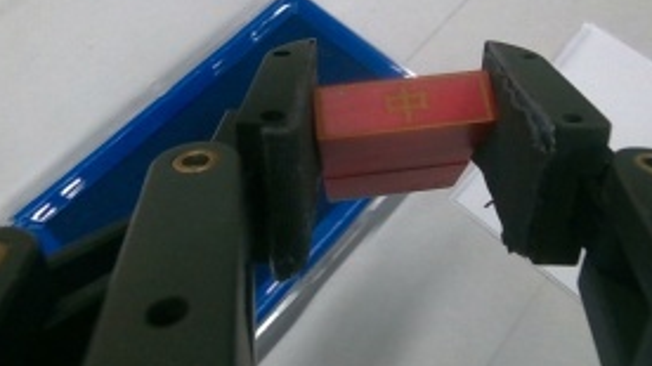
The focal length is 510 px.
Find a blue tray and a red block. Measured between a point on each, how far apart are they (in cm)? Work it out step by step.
Blue tray: at (90, 197), depth ≈ 17.0 cm
Red block: at (400, 126), depth ≈ 9.9 cm
Gap across the image ≈ 10.1 cm
Depth gap = 17.0 - 9.9 = 7.1 cm
Distance = √(gap across the image² + depth gap²) = √(10.1² + 7.1²) = 12.3 cm
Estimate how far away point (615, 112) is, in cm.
20.6
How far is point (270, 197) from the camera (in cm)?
8.3
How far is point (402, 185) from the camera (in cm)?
12.3
